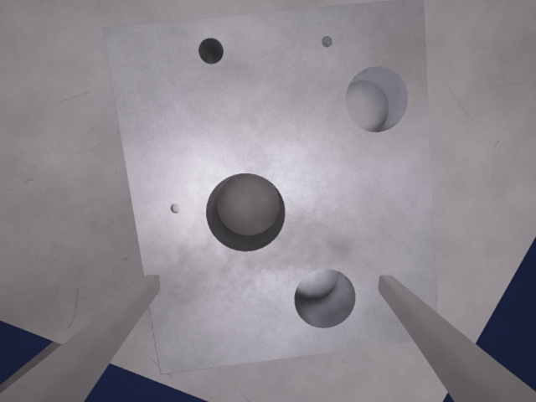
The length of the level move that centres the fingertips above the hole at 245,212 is 3.1 cm.
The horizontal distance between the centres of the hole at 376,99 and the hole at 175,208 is 12.3 cm.
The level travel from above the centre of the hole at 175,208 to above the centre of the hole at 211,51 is 8.4 cm.
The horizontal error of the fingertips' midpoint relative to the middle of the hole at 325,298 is 4.0 cm.
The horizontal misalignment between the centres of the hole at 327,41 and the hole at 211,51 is 6.0 cm.
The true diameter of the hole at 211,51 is 1.3 cm.
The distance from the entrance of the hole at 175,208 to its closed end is 0.3 cm.
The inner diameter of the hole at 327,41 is 0.6 cm.
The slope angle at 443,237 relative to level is 0 deg.
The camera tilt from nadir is 6 deg.
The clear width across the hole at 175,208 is 0.5 cm.
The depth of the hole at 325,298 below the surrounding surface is 3.3 cm.
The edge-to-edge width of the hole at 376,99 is 3.4 cm.
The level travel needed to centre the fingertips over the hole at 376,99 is 10.7 cm.
